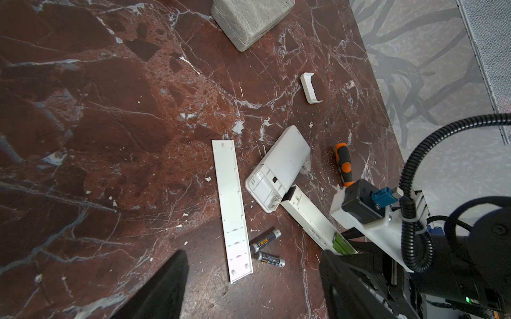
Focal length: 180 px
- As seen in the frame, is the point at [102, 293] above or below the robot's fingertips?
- below
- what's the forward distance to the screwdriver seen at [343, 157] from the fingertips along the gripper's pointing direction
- approx. 24 cm
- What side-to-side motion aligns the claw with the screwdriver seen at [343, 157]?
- 17 cm to the right
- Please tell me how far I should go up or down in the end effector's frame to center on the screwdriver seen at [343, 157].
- 6 cm down
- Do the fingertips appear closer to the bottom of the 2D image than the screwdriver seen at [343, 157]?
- yes
